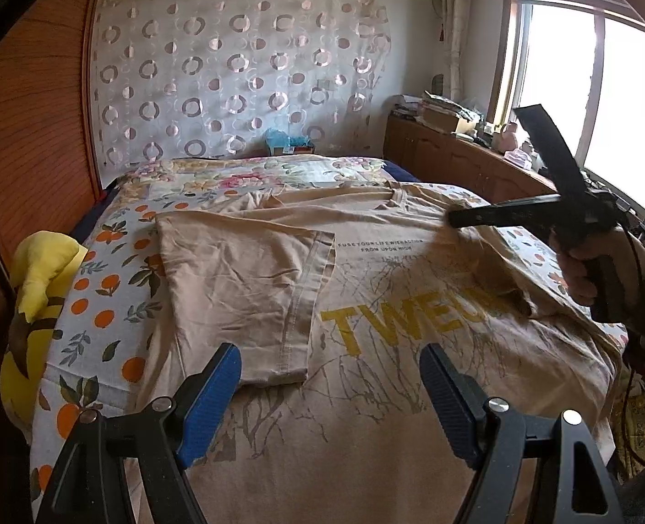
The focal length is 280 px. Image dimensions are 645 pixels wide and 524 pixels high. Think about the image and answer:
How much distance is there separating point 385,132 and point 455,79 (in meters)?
0.768

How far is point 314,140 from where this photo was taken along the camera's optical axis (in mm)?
2041

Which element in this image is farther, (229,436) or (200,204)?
(200,204)

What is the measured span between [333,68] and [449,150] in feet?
3.371

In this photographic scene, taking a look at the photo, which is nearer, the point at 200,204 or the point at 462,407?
the point at 462,407

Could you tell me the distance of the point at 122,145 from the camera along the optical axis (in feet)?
4.974

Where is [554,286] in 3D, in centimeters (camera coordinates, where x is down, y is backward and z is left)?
(2.7, -27.9, -30.5)

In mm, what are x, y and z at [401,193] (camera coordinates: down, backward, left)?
(-110, -427, -123)

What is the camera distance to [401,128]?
199.9 centimetres

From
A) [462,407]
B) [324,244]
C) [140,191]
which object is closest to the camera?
[462,407]

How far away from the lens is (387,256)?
284mm

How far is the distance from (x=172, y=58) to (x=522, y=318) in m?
2.144

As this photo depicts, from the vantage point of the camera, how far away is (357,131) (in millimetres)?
2090

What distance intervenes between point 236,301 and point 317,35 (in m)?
2.124

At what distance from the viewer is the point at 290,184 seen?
3.709 feet

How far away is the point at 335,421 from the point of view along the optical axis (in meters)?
0.140

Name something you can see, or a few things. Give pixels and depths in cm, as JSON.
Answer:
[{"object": "tan shirt", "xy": [383, 427], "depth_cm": 13.7}, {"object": "bed", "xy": [103, 335], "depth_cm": 16.4}]

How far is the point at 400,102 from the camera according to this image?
78.72 inches
